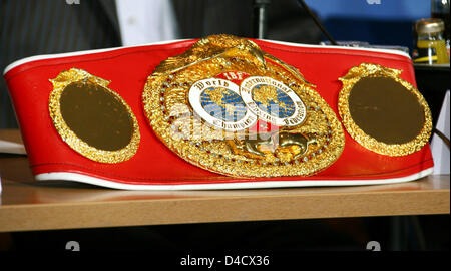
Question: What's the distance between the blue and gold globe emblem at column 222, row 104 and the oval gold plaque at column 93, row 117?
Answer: 15.9 centimetres

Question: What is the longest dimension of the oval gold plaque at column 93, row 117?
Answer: 12.5 centimetres

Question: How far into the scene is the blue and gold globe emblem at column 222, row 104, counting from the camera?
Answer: 96.1 centimetres

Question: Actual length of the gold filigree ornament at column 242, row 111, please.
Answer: 25.1 centimetres

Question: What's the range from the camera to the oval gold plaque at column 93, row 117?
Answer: 90.4 centimetres

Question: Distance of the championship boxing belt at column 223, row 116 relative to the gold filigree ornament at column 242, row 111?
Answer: 2.6 centimetres

